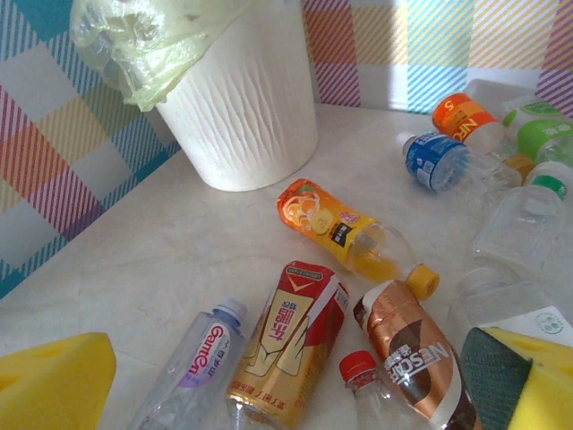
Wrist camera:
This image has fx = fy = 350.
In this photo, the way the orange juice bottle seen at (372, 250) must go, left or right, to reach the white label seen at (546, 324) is right.
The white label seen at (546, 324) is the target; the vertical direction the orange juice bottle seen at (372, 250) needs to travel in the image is down.
